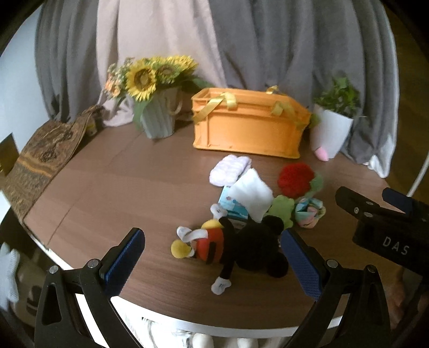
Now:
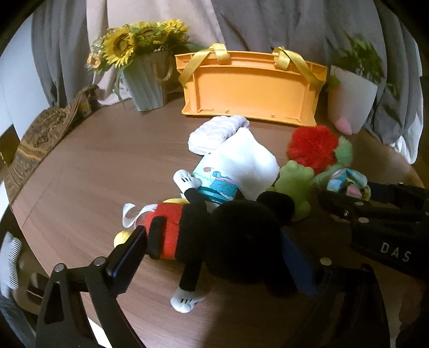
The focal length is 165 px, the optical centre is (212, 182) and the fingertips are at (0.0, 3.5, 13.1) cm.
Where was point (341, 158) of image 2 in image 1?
[314, 187]
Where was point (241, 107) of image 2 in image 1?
[242, 144]
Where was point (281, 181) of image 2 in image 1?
[274, 208]
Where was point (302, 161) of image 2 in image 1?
[288, 189]
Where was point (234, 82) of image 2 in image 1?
[238, 124]
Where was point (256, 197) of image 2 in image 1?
[261, 219]
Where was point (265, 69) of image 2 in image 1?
[263, 116]
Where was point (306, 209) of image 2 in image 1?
[290, 225]
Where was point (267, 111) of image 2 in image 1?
[262, 147]
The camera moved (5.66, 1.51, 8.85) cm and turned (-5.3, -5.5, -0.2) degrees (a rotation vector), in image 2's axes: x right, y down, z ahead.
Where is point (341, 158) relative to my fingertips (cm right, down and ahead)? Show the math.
Same point in image 1: (314, 187)
Lens distortion: too large to triangulate
Estimated depth ≈ 14.8 cm
Right of the camera ≈ 15.0 cm
Down from the camera ≈ -2.8 cm
Offset = (right, down, depth) − fingertips = (15.0, -2.8, 14.8) − (0.0, 3.5, 13.1) = (15.0, -6.3, 1.7) cm
Between the fingers? no
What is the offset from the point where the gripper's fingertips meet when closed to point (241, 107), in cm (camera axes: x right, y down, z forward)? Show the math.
Same point in image 1: (242, 144)
Lens distortion: too large to triangulate
Estimated depth ≈ 30.5 cm
Right of the camera ≈ 5.9 cm
Down from the camera ≈ -15.0 cm
Offset = (right, down, depth) − fingertips = (5.9, -15.0, 30.5) − (0.0, 3.5, 13.1) = (5.9, -18.5, 17.4) cm
Between the fingers? no
